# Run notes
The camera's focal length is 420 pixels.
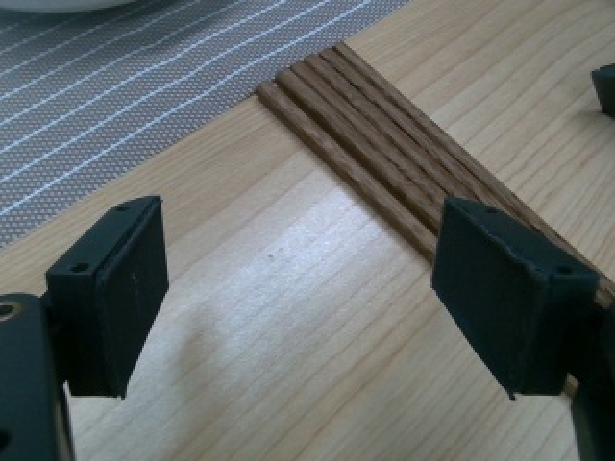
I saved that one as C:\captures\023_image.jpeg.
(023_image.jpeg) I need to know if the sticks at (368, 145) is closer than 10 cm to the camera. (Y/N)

N.

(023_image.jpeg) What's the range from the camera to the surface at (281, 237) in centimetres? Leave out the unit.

14.2

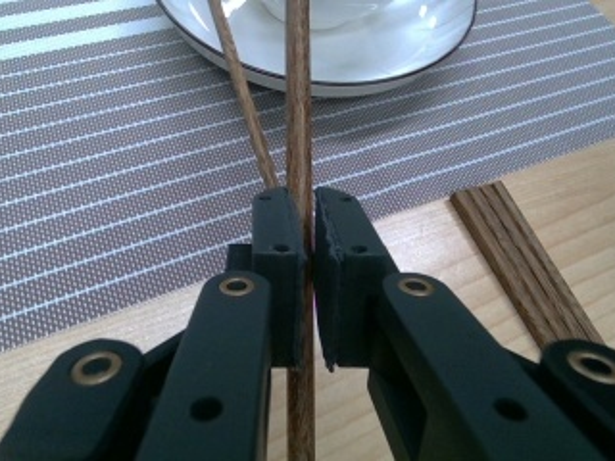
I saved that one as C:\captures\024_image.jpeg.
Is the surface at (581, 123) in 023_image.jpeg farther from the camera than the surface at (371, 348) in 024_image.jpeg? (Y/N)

Y.

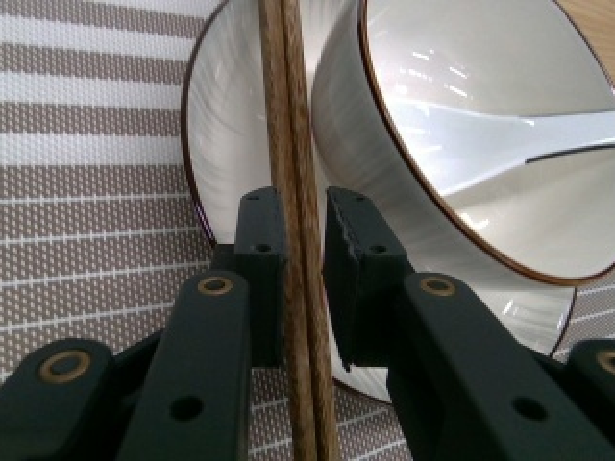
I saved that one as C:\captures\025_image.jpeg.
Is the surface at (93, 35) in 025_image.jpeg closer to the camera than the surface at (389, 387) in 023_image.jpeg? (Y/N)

N.

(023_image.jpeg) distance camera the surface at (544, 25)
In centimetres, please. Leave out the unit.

20.5

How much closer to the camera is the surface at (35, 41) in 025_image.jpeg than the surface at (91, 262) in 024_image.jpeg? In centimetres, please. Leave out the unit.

2.9

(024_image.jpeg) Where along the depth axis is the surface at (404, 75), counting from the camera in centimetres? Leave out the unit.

19.8

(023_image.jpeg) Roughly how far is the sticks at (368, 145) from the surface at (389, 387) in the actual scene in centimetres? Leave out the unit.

8.5

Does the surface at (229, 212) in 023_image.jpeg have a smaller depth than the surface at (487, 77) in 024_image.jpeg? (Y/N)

Y.

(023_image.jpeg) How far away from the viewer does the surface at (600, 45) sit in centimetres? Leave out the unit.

20.2

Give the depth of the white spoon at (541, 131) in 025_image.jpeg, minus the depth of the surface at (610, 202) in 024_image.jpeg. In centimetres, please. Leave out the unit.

-7.4

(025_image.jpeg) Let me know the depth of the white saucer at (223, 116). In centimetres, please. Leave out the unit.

14.8

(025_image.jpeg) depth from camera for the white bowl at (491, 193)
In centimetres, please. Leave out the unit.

17.5

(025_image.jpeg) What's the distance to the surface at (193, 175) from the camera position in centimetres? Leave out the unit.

11.7

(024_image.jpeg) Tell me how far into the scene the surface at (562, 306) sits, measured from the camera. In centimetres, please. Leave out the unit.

19.1

